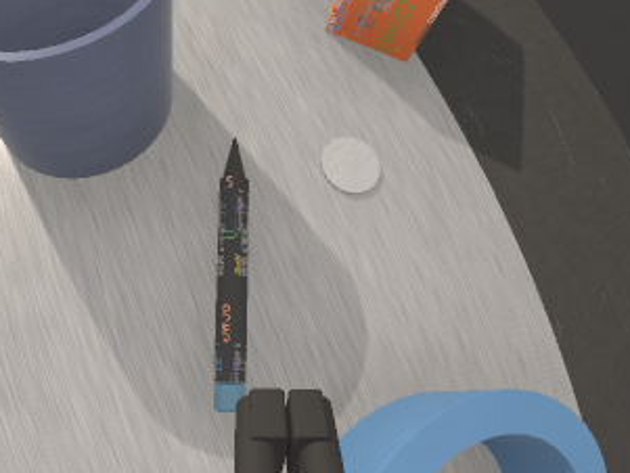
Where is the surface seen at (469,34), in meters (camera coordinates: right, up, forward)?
(0.087, 0.108, 0.248)

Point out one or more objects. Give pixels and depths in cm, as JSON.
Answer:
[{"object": "pen", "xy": [231, 285], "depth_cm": 16.5}, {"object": "coin", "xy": [350, 166], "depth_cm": 20.1}]

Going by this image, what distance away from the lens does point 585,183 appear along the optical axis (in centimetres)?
23.9

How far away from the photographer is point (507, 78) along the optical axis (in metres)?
0.246

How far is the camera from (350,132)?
208mm

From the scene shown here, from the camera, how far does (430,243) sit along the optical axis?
0.202 m

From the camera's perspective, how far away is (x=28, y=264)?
15.9cm

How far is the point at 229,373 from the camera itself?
0.514 feet

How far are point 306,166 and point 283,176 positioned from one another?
0.011 meters

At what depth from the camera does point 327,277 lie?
187 mm

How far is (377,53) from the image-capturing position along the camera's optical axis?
0.226 meters

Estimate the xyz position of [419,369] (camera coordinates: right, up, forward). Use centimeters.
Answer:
(4.1, -5.1, 18.6)
